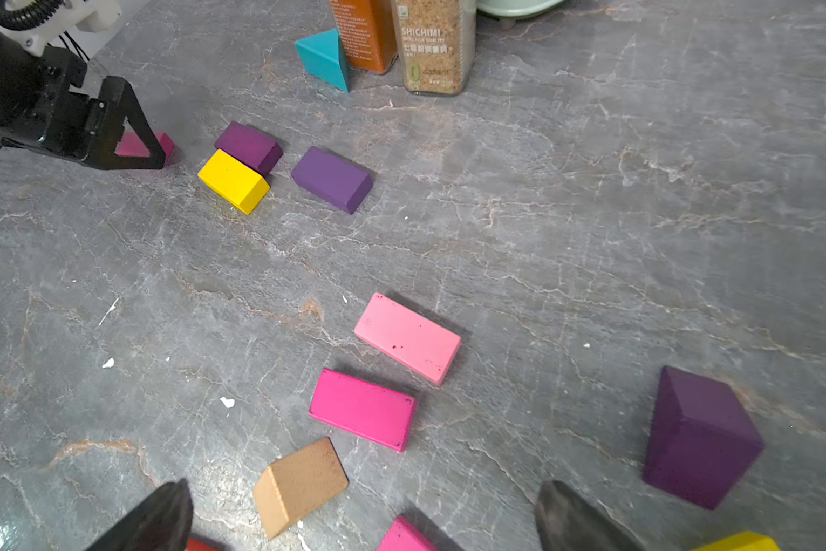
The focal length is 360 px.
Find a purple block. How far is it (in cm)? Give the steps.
Position in the image: (707, 441)
Opposite edges: (685, 499), (721, 382)
Size in pixels = sqrt((721 - 685)^2 + (499 - 382)^2) = 122 px
True size ≈ 5.7 cm
Distance = focal length * true size / size in pixels = 360 * 5.7 / 122 = 16.8 cm
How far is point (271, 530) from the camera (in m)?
0.205
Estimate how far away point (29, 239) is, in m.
0.370
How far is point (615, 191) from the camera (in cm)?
23.3
